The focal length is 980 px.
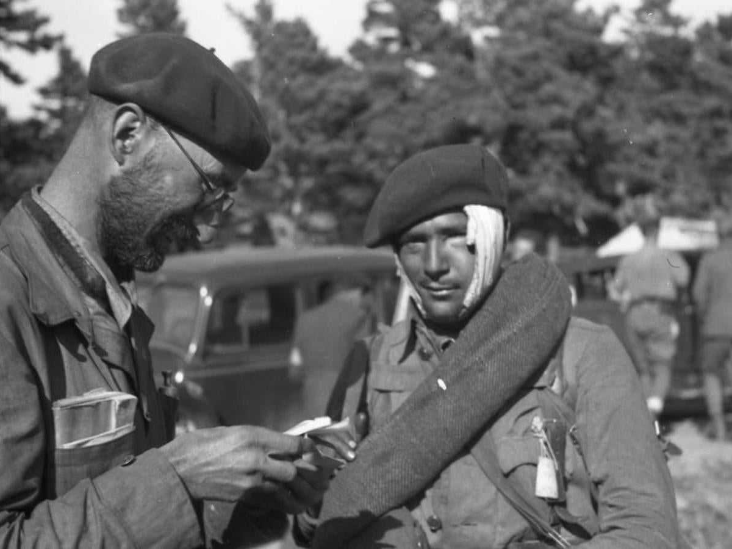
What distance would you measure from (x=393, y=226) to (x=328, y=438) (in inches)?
32.8

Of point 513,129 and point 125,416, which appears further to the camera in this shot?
point 513,129

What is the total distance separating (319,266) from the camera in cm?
808

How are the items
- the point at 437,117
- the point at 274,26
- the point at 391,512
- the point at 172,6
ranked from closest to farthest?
the point at 391,512, the point at 172,6, the point at 274,26, the point at 437,117

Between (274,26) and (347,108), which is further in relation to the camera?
(347,108)

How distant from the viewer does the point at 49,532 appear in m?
1.49

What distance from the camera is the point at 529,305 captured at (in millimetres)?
2510

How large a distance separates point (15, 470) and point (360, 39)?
32.4 metres

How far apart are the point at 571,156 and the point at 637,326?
25.4 metres

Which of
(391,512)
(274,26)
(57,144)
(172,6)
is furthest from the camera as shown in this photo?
(274,26)

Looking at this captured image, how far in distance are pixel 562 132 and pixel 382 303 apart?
24.1m

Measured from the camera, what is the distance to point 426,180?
104 inches

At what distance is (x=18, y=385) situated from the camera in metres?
1.53

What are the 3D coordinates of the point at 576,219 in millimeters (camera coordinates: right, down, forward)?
(7388, -1914, 34221)

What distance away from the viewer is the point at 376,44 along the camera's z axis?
32094mm

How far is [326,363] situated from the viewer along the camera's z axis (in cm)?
648

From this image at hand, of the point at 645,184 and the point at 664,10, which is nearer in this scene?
the point at 664,10

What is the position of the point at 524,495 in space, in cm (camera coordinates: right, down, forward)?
(39, 54, 237)

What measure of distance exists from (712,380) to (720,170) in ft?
81.1

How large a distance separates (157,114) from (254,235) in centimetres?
3098

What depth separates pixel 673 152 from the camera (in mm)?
30988

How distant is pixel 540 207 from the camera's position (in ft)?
109

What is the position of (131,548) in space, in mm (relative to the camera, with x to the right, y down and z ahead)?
(-378, 441, 1573)
